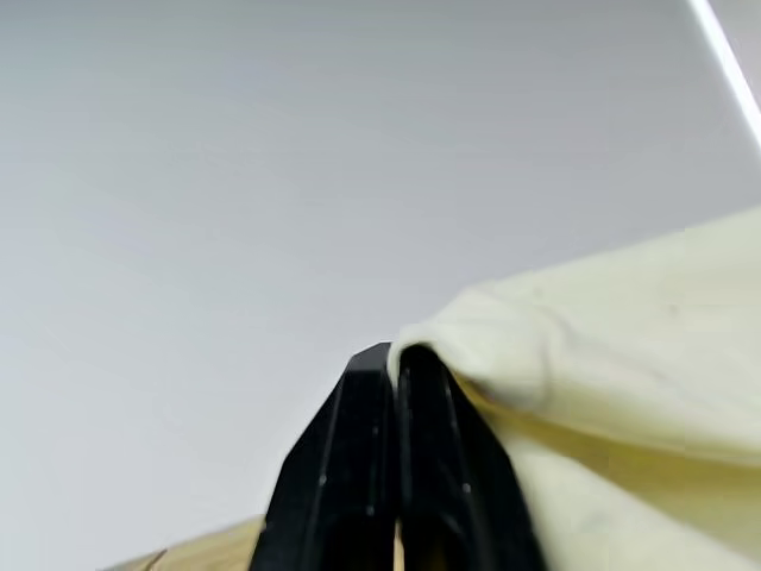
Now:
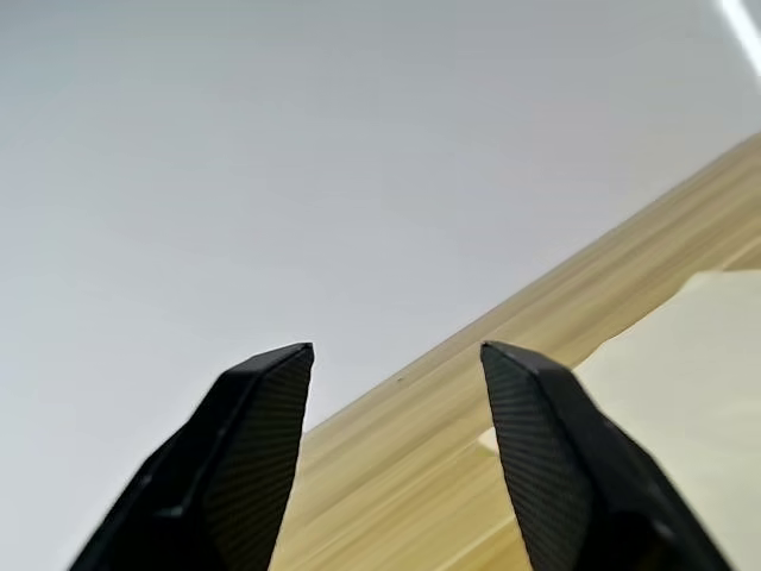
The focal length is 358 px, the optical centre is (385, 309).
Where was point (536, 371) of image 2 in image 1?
on the gripper
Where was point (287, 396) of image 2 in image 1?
on the gripper
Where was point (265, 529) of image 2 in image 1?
on the gripper
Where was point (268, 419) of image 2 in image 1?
on the gripper
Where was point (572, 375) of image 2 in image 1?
on the gripper
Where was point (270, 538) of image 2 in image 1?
on the gripper
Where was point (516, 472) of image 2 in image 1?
on the gripper
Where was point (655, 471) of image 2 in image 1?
on the gripper
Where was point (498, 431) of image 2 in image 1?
on the gripper
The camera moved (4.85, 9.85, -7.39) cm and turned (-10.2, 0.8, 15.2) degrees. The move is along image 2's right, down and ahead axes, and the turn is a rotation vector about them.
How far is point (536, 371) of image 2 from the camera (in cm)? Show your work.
Match in image 1: it moves with the camera, so can't triangulate
Depth by eye ≈ 7.1 cm
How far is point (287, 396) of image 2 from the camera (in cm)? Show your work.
Match in image 1: it moves with the camera, so can't triangulate
Depth by eye ≈ 8.1 cm
